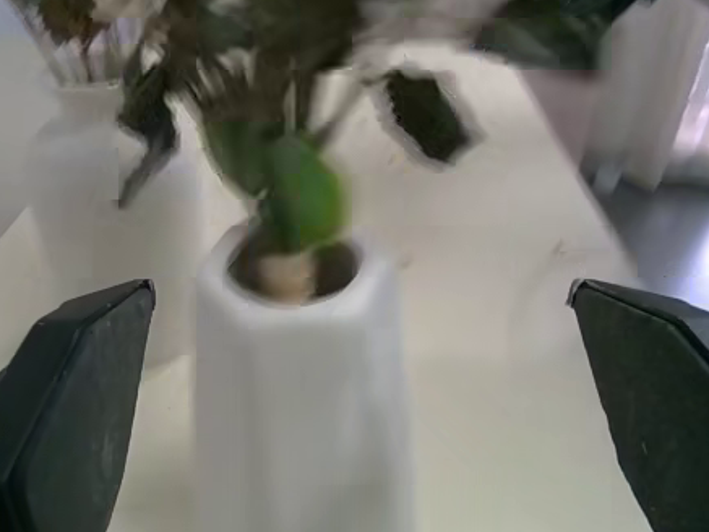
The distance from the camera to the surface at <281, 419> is 14.6 centimeters.
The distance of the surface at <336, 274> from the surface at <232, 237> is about 2.6 centimeters.
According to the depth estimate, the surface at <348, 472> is 16.1 centimeters from the camera.
